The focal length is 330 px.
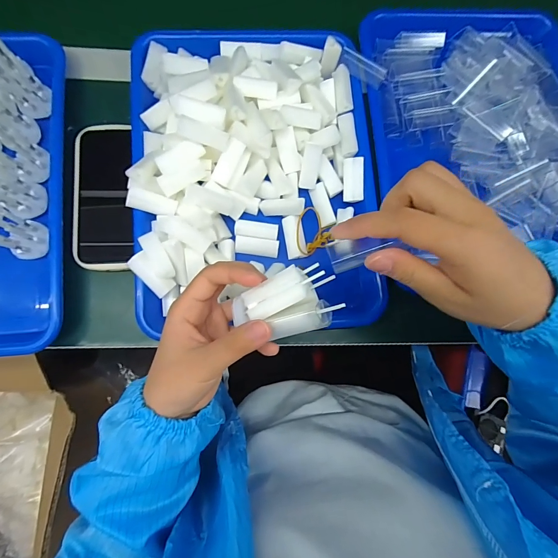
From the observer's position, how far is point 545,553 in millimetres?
181

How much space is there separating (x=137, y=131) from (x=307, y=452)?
0.365m

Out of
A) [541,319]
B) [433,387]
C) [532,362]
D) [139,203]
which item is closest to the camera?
[541,319]

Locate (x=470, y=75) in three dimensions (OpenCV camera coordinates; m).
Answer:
(0.209, -0.222, 0.360)

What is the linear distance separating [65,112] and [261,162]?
8.62 inches

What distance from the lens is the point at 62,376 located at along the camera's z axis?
0.617m

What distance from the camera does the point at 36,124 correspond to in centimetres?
35.2

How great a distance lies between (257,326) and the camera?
220 mm

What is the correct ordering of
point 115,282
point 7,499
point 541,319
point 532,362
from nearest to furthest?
point 541,319 < point 532,362 < point 115,282 < point 7,499

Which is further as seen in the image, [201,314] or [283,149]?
[283,149]

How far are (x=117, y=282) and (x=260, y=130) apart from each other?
0.714ft

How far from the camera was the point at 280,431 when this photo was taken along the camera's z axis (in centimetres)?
35.0

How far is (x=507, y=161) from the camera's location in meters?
0.368

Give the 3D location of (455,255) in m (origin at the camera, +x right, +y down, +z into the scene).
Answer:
(0.101, -0.013, 0.189)

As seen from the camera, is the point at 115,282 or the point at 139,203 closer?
the point at 139,203

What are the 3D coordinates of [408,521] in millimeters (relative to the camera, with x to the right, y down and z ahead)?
(85, 160, 217)

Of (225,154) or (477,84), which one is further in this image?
(477,84)

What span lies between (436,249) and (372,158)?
199mm

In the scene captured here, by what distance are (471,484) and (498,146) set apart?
0.344 meters

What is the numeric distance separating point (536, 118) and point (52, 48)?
52.5cm

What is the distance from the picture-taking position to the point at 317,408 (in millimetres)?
399

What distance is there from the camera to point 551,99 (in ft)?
1.196

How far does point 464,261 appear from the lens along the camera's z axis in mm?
190
